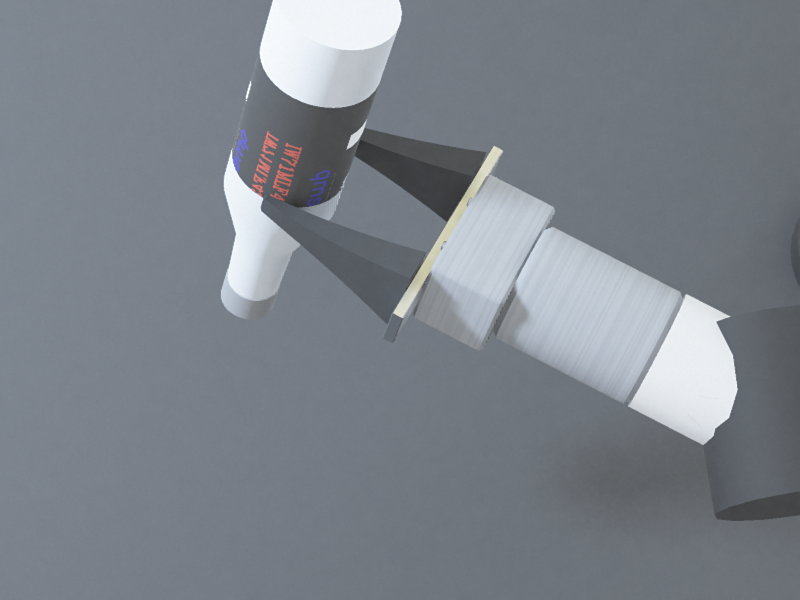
Operator: From where this photo was taken, how far away is the bottle @ (300, 130)?
Robot: Around 103.8 cm.
Operator: Does pixel (621, 333) sit beyond the 80 cm mark from the camera? (yes/no)
Robot: yes
Operator: How far is pixel (304, 146) from me, looking through this camera?
Robot: Its depth is about 104.6 cm.
Operator: What is the depth value of pixel (103, 50)?
Robot: Its depth is about 147.3 cm.
Operator: i need the depth for pixel (699, 397)
Robot: Estimated at 105.2 cm.
Operator: Are the camera and pixel (243, 143) separated by more than 200 cm? (yes/no)
Robot: no
Operator: Distance, pixel (699, 397) to the bottle @ (300, 130)?
Robot: Best guess: 23.3 cm.
Operator: distance camera pixel (679, 95)
Robot: Approximately 146.5 cm.
